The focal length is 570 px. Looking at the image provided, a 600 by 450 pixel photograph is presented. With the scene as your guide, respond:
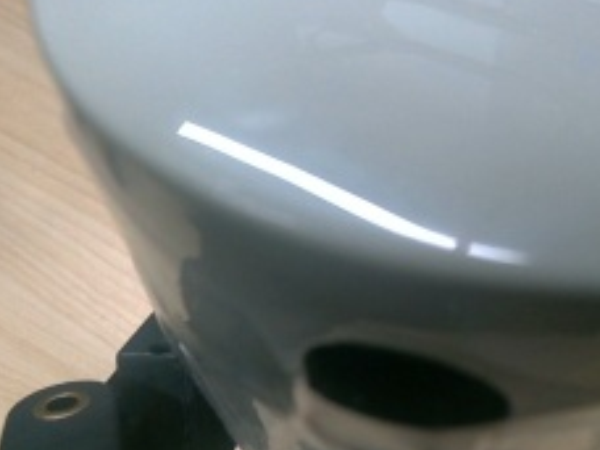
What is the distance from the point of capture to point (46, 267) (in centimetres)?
34.6

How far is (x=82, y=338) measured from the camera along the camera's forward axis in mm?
314

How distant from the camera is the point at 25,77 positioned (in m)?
0.454

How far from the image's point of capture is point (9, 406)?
295mm

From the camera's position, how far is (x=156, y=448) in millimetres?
76

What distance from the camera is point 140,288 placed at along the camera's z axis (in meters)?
0.331

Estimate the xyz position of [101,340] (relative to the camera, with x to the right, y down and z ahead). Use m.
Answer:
(-0.103, 0.061, 0.312)

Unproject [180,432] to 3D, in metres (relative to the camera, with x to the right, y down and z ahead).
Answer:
(-0.016, 0.028, 0.077)

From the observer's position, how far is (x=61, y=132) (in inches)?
16.32

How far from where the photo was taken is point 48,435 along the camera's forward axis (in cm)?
6.4

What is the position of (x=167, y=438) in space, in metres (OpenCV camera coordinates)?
(-0.017, 0.028, 0.077)

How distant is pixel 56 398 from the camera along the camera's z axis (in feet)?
0.232
